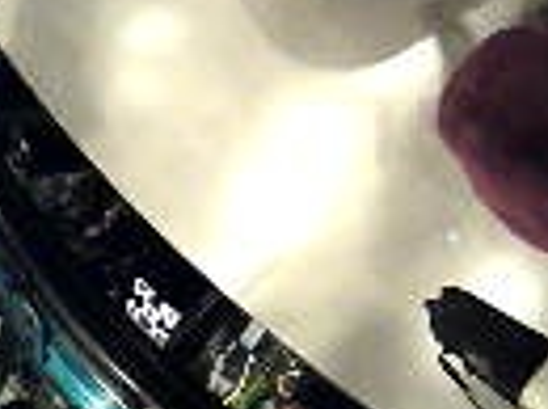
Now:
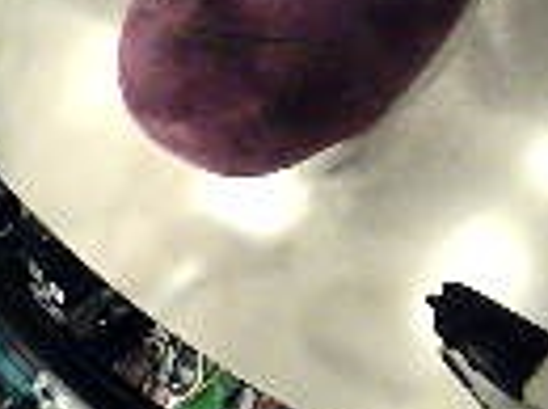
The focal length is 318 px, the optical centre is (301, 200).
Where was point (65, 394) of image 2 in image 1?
out of view
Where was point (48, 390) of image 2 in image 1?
out of view
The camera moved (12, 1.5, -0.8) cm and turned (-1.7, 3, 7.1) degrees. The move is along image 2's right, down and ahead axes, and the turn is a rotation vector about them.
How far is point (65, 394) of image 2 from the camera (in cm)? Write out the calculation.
In image 1: out of view, so can't triangulate
Estimated depth ≈ 20.3 cm
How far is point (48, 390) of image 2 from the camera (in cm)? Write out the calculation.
In image 1: out of view, so can't triangulate
Estimated depth ≈ 20.7 cm
